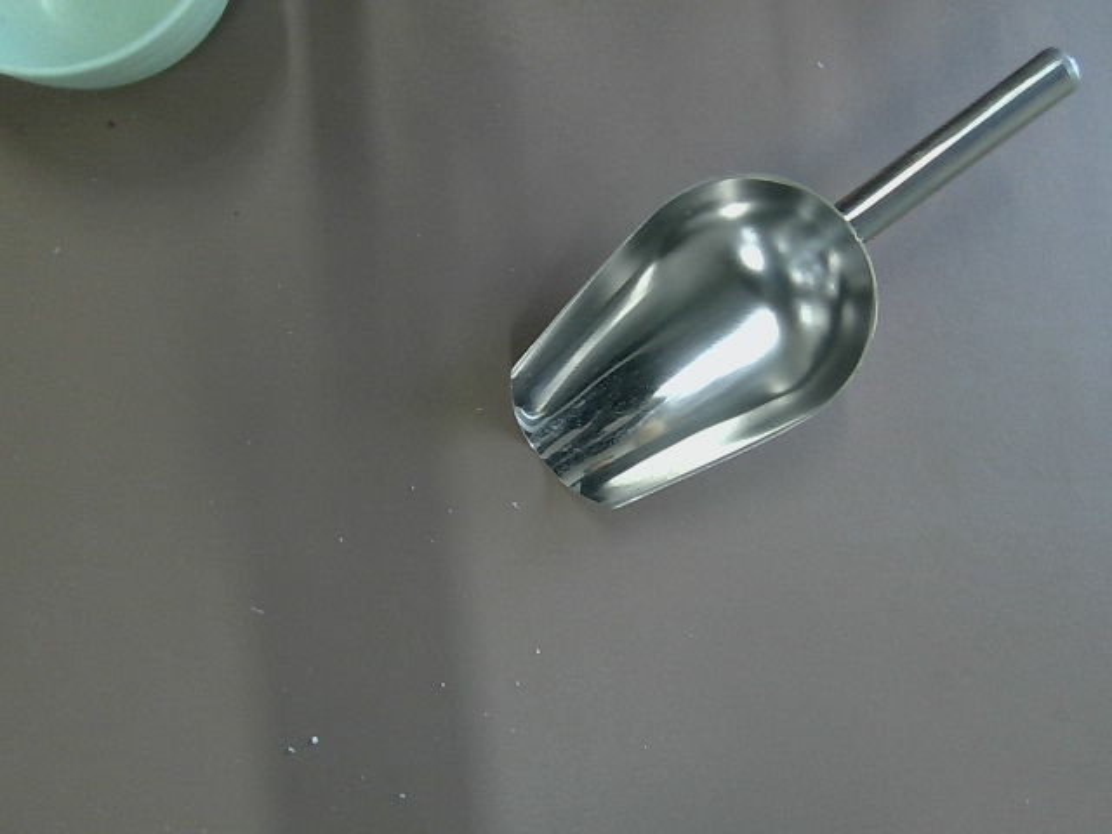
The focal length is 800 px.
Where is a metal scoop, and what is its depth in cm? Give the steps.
Location: (695, 355)
Edges: (733, 177), (872, 332)
Size in pixels = sqrt((872 - 733)**2 + (332 - 177)**2) = 208 px
Actual size ~ 7.7 cm
Depth = focal length * actual size / size in pixels = 800 * 7.7 / 208 = 29.6 cm
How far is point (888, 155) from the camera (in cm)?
33.6
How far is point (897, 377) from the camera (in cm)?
33.7
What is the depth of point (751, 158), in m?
0.34
